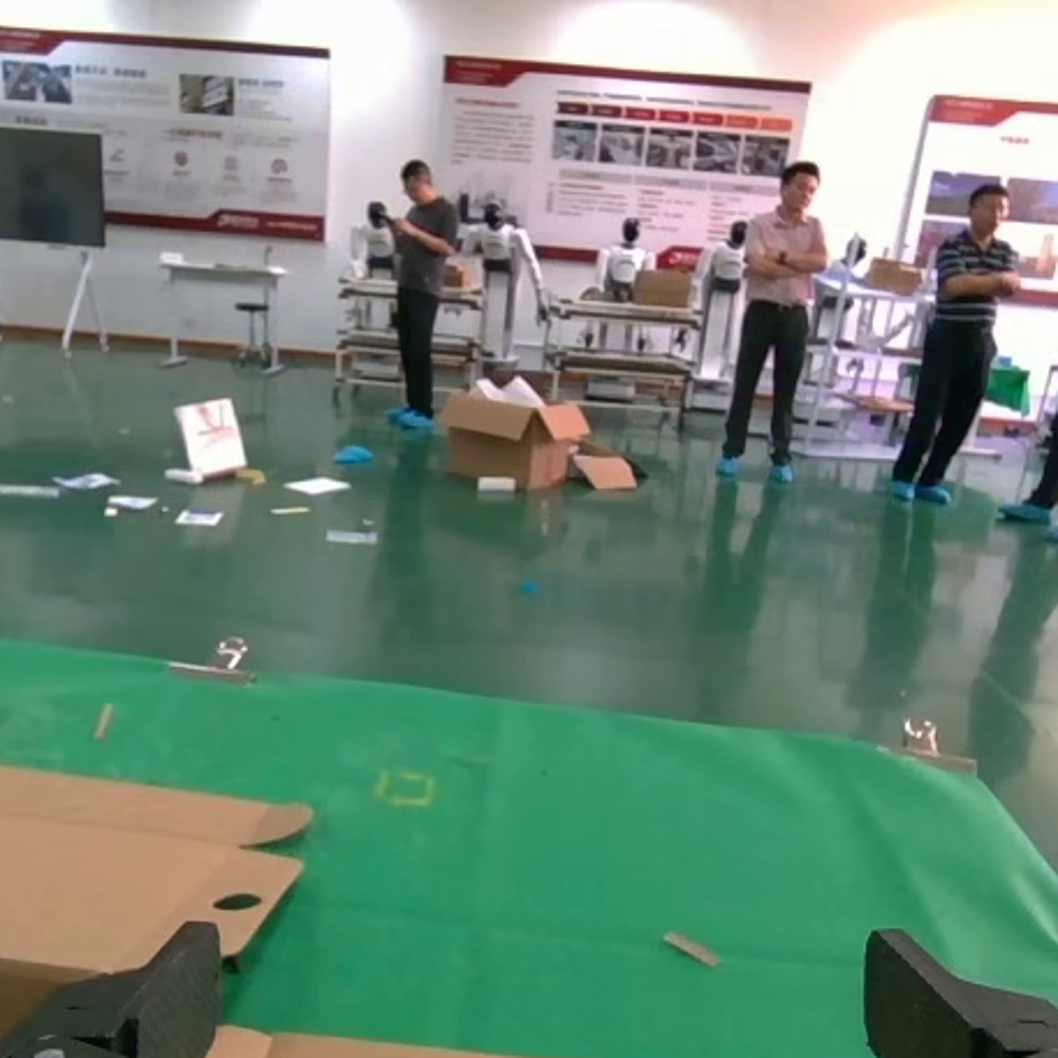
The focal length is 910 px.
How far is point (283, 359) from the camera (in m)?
6.007
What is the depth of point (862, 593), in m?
3.101
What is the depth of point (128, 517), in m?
3.443
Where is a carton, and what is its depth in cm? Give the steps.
Pixel: (496, 438)
Endpoints: (447, 435), (567, 448)
Size in pixels = sqrt((567 - 447)^2 + (448 - 435)^2) = 121 px
True size: about 57.3 cm
Distance = focal length * true size / size in pixels = 910 * 57.3 / 121 = 430.9 cm
